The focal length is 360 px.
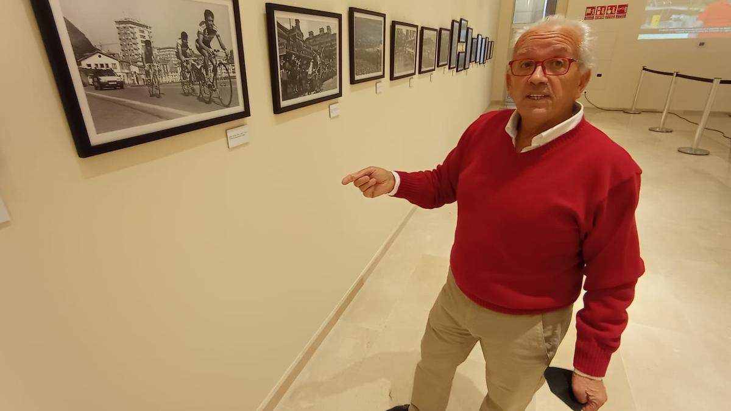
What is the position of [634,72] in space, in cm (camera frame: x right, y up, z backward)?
(668, 331, -891)

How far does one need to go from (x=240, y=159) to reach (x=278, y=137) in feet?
0.78

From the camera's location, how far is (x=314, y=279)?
2.01 meters

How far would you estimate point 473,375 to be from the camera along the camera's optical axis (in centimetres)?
198

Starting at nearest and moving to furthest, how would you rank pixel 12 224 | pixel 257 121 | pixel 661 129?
pixel 12 224 → pixel 257 121 → pixel 661 129

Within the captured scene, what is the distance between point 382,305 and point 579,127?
6.02 feet

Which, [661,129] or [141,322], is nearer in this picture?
[141,322]

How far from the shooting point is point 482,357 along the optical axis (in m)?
2.09

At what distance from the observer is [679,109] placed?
8875 mm

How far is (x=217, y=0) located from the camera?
1.09 m

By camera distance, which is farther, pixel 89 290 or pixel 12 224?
pixel 89 290

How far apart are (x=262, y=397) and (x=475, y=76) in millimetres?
6680

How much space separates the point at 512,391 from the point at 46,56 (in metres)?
1.56

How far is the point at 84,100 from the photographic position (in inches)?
31.1

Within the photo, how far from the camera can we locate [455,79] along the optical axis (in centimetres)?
502

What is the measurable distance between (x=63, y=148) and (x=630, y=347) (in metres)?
2.81

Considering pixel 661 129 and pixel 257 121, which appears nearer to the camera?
pixel 257 121

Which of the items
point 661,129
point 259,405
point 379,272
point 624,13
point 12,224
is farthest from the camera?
point 624,13

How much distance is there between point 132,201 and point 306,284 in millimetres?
1099

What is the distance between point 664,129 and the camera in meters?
7.09

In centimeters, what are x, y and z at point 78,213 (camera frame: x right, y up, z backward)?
(-68, -2, -86)

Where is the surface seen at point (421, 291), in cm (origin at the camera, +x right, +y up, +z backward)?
(41, -64, -264)

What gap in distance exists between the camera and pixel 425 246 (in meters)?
3.26
